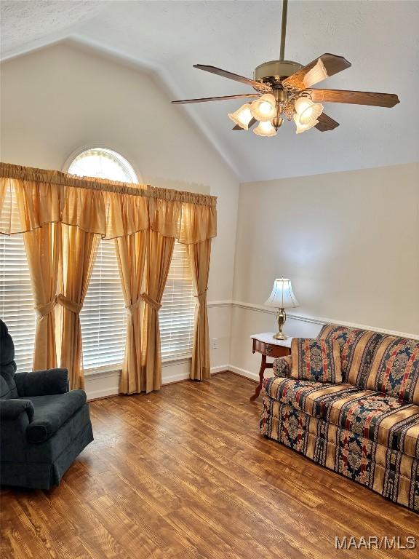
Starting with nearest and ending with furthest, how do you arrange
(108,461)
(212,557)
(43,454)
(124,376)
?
(212,557) → (43,454) → (108,461) → (124,376)

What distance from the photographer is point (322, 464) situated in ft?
10.5

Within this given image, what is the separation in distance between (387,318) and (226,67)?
2.78 m

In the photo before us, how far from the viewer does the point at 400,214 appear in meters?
3.82

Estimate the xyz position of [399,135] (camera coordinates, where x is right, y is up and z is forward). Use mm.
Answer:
(1661, 1255, 3586)

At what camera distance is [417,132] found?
3484 millimetres

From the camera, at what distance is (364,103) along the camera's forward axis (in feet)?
7.40

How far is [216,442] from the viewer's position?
354 cm

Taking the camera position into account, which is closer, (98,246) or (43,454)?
(43,454)

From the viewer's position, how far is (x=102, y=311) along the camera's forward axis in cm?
430

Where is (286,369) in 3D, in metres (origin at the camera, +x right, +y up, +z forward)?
(0.69, -0.80, 3.68)

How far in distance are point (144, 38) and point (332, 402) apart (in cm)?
349

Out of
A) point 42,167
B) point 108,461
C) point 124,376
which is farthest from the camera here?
point 124,376

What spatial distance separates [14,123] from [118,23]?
1.22m

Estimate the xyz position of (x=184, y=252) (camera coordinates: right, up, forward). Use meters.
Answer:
(-0.30, 0.32, 4.94)

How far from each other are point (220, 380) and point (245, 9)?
3903 millimetres

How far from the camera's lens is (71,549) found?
88.5 inches

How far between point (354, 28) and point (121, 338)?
3.51 metres

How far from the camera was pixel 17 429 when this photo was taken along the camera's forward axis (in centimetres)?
264

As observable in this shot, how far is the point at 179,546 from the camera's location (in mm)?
2301

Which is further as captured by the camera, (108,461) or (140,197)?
(140,197)

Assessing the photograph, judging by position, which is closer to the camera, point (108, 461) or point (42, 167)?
point (108, 461)

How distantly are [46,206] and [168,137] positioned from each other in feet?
5.53
